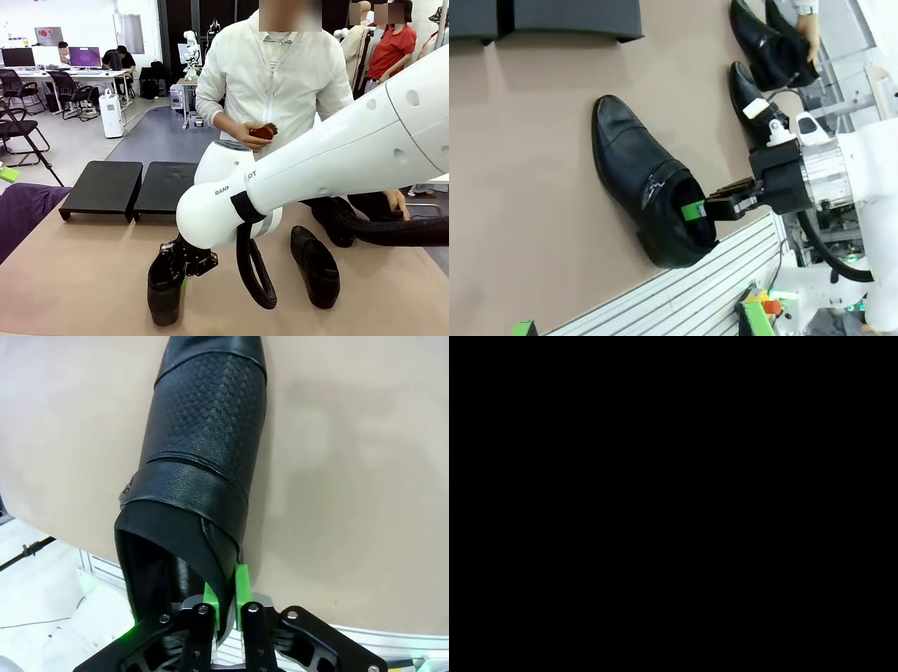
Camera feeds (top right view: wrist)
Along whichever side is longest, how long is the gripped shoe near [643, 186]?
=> 268 mm.
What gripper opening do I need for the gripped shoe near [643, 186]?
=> 103 mm.
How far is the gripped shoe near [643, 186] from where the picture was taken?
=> 488 mm.
